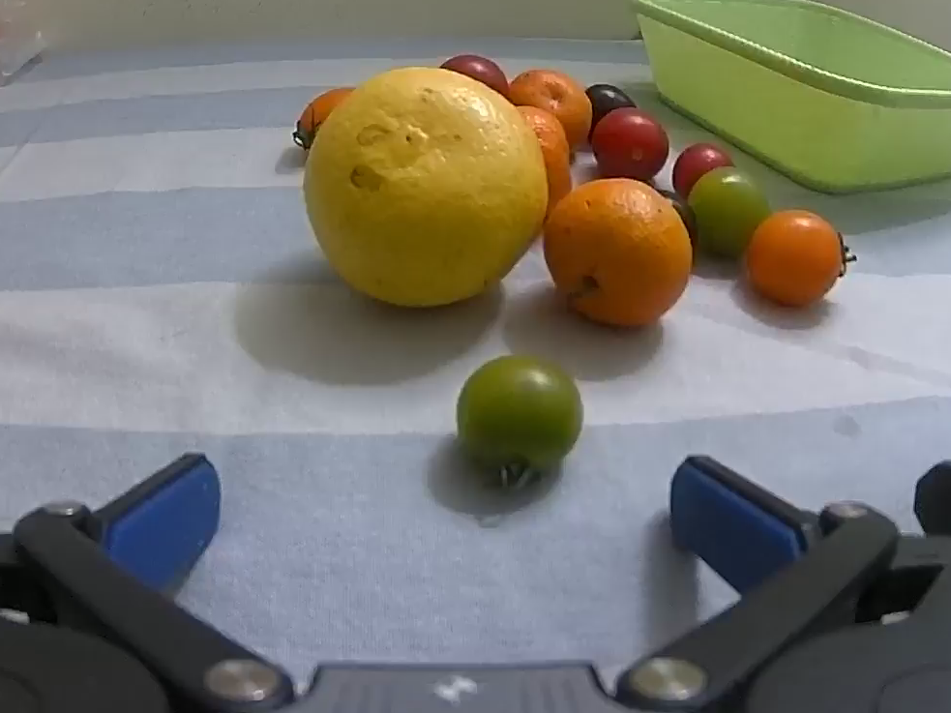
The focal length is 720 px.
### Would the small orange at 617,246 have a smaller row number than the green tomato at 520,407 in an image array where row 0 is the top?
Yes

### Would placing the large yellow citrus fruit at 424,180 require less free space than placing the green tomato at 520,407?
No

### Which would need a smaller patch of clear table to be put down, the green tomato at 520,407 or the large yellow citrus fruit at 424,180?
The green tomato

